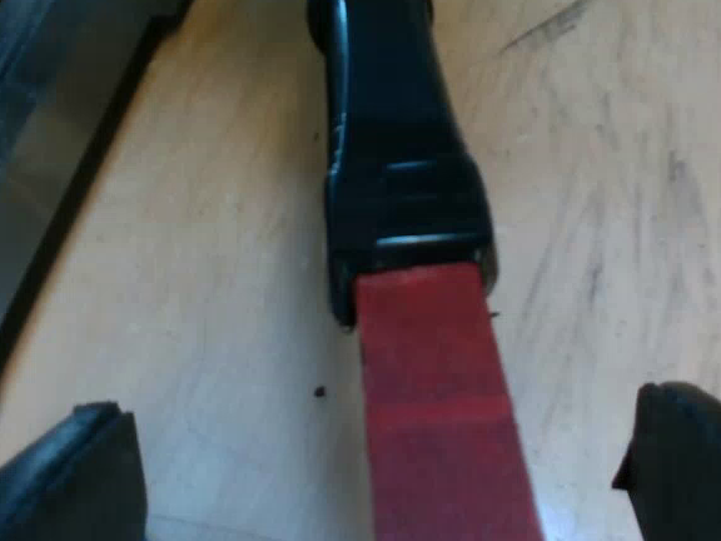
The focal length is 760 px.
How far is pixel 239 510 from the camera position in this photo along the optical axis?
230mm

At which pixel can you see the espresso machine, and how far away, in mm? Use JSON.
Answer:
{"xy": [31, 113], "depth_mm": 239}

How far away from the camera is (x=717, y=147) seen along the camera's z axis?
281 millimetres

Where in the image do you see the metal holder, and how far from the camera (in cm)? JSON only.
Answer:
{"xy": [401, 200], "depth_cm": 11.3}

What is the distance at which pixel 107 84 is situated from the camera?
271 mm

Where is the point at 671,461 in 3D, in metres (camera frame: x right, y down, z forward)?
(0.043, 0.026, 0.105)

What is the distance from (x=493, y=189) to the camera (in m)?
0.28

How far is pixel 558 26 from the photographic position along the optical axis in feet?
1.03

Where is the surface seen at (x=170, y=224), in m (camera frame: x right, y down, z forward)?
(-0.069, -0.017, 0.279)

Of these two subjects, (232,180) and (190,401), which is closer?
(190,401)

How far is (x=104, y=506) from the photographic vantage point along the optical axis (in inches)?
4.16

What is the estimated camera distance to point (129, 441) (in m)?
0.12

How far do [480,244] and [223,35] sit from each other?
24.3cm

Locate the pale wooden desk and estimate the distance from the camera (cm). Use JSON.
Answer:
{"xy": [232, 338], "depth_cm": 25.6}

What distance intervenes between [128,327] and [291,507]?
0.08m

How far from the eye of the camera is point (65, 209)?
284 mm

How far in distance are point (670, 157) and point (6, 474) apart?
253 mm

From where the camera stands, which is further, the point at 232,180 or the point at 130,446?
the point at 232,180

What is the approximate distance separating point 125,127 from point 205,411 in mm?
123

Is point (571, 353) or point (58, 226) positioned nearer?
point (571, 353)
